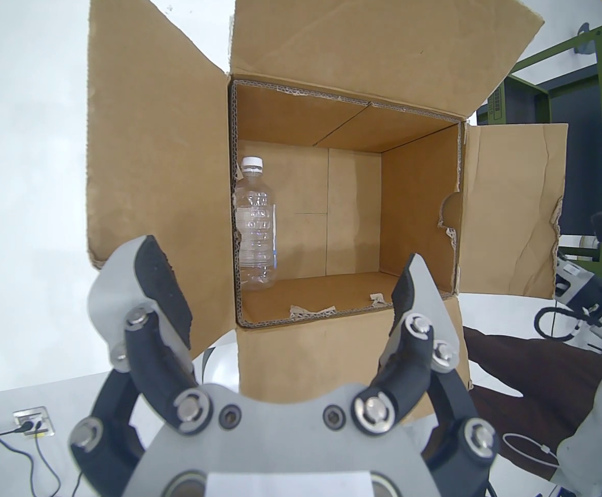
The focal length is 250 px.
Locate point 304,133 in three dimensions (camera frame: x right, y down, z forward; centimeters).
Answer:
(0.5, -16.5, 34.8)

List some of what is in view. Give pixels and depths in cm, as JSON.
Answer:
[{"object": "box", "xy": [418, 186], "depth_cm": 39.3}]

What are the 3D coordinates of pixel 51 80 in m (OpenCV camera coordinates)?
(-0.319, -0.215, 0.264)

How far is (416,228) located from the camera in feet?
1.32

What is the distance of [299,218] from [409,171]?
0.638ft

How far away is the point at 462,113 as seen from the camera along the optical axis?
30.5 centimetres

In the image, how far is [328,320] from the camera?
0.869ft

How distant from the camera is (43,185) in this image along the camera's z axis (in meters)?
0.27

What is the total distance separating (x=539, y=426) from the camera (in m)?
0.59

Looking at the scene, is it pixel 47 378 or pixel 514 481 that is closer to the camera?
pixel 47 378

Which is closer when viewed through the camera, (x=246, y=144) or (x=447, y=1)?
(x=447, y=1)

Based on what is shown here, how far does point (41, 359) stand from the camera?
0.29 metres

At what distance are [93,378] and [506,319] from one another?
229.8 cm

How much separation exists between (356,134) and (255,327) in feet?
0.99

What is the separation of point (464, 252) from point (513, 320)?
202.6cm

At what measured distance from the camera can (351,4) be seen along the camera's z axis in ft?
0.59

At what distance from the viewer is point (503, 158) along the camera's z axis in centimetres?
32.9

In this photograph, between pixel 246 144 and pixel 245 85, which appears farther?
pixel 246 144
